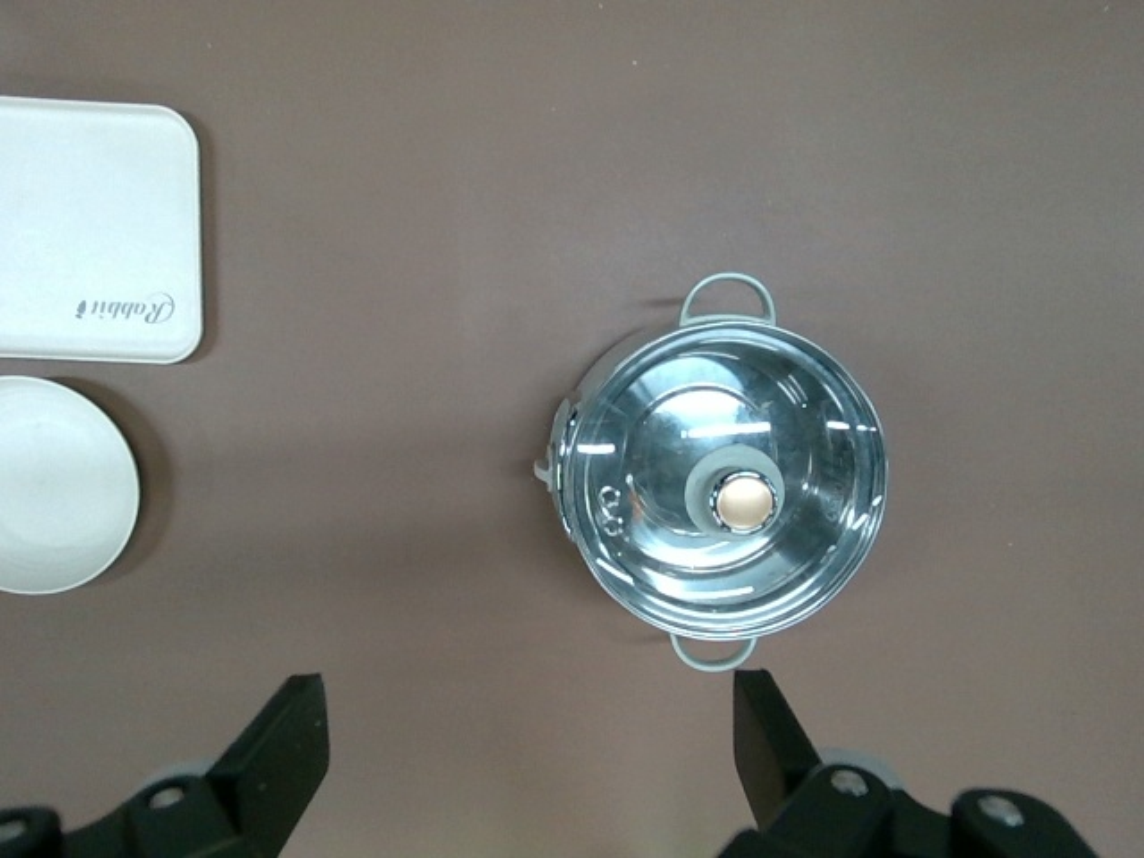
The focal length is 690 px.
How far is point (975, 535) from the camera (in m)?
0.65
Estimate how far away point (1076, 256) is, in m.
0.62
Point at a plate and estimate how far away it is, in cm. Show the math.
Pixel: (52, 481)
Edge pixels: (70, 388), (70, 588)
Size in the image = 588 - 388 = 200 px
Actual size: about 18.0 cm
Depth = focal length * actual size / size in the image = 690 * 18.0 / 200 = 62.1 cm
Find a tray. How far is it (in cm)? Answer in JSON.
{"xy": [90, 233], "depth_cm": 60.0}
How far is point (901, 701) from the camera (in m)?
0.67
